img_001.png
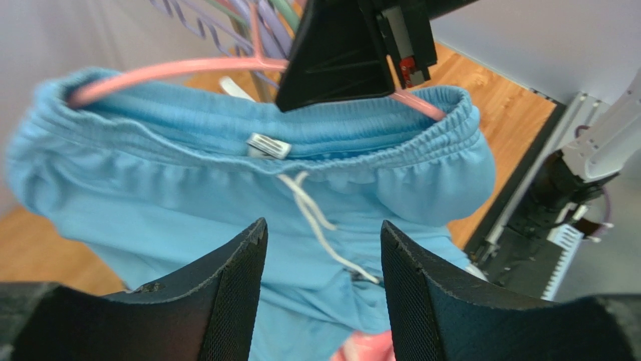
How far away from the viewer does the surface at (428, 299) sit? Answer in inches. 3.0 inches
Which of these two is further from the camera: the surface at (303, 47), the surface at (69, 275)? the surface at (69, 275)
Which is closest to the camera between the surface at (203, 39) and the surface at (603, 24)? the surface at (603, 24)
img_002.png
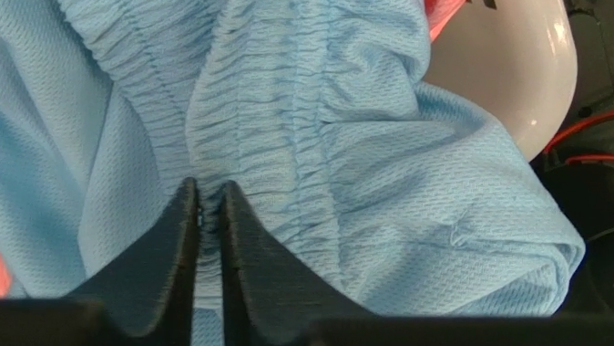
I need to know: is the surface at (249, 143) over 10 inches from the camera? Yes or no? no
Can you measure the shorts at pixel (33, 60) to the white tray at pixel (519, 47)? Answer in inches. 5.9 inches
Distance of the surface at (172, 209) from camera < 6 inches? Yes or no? yes
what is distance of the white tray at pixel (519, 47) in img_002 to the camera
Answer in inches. 7.8 inches
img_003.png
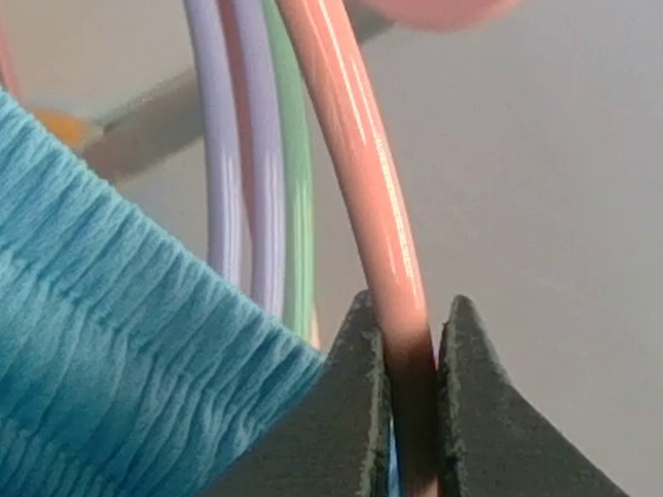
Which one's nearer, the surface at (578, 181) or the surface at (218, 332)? the surface at (218, 332)
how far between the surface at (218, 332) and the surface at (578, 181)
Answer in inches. 29.9 inches
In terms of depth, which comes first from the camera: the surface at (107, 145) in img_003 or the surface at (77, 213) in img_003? the surface at (77, 213) in img_003
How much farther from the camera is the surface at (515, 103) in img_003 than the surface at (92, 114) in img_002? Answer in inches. 29.3 inches
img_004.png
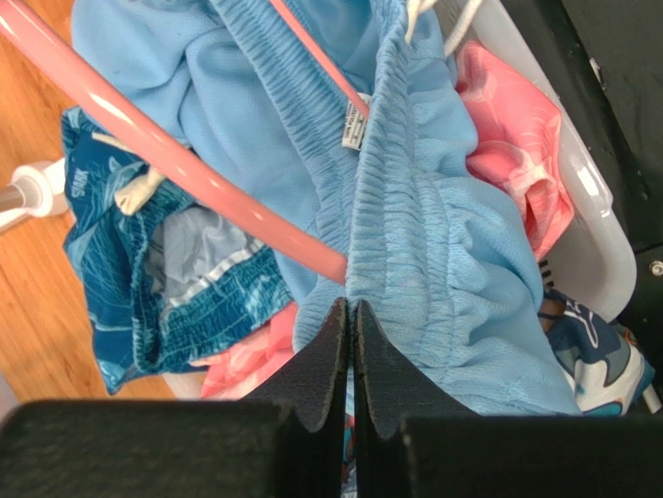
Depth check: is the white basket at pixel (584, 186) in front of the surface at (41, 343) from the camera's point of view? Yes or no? yes
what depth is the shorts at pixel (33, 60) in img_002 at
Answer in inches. 5.8 inches
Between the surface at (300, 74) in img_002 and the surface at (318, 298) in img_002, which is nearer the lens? the surface at (318, 298) in img_002
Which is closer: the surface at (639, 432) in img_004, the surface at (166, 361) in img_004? the surface at (639, 432) in img_004
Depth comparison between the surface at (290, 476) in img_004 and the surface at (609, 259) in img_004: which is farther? the surface at (609, 259) in img_004
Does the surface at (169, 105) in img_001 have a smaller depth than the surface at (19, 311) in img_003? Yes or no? no
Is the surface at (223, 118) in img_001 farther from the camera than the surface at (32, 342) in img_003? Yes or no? yes
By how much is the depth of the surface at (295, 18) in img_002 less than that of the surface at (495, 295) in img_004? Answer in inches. 1.4 inches
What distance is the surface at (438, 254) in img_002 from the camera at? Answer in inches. 6.2 inches
